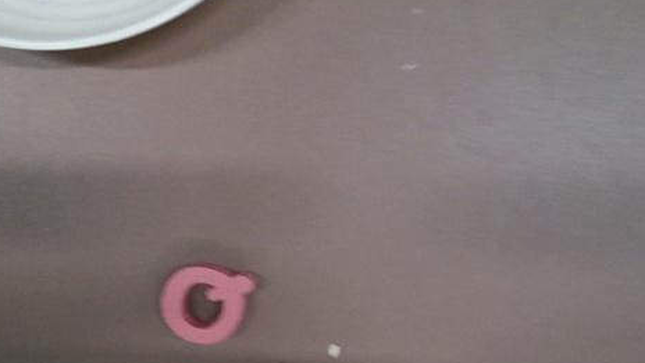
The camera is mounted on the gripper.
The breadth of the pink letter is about 3.5 cm.
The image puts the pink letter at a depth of 21.7 cm.
